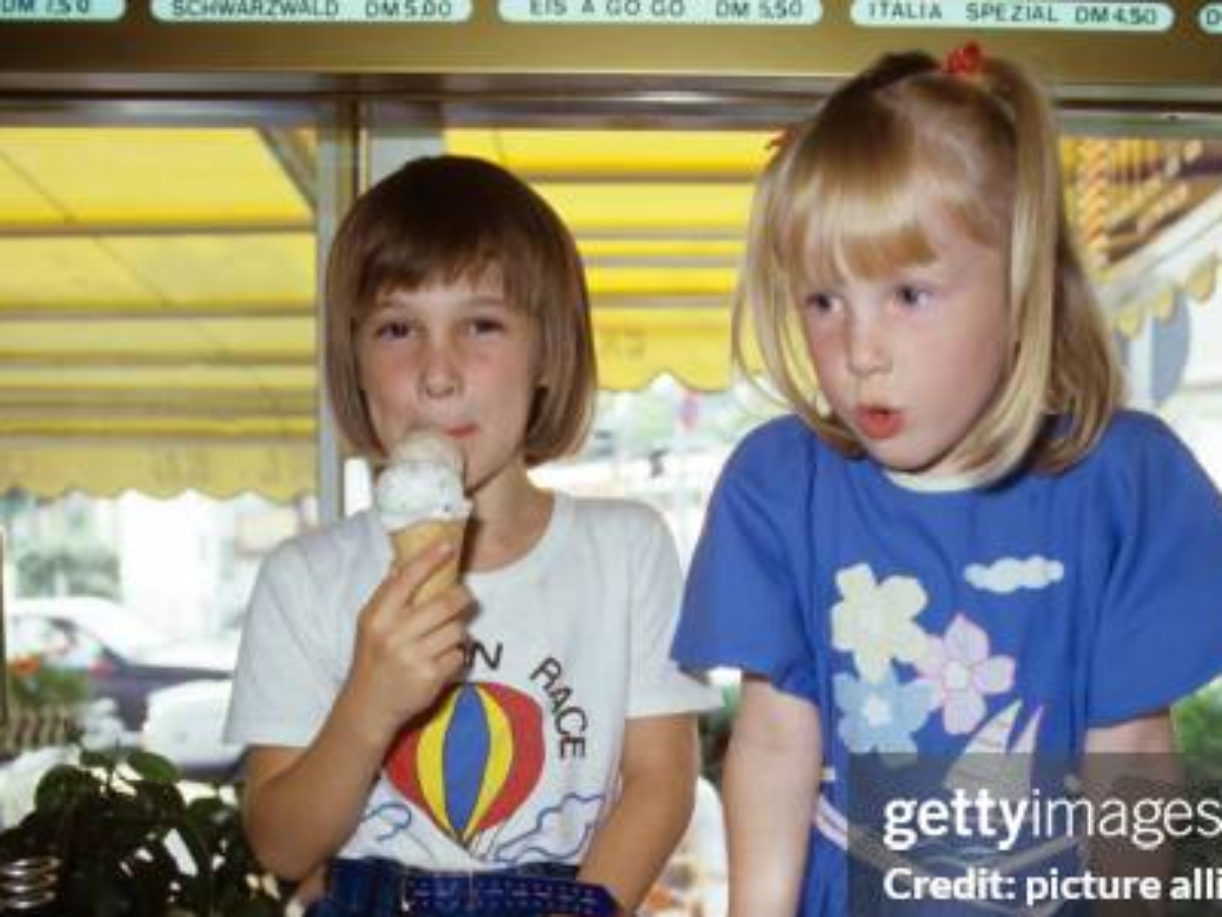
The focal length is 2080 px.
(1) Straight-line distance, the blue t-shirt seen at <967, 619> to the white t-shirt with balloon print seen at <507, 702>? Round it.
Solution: It's about 0.4 meters.
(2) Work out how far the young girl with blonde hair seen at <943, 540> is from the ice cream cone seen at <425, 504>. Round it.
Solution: That's roughly 0.3 meters.
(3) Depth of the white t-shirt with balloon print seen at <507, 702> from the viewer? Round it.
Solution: Its depth is about 1.6 meters.
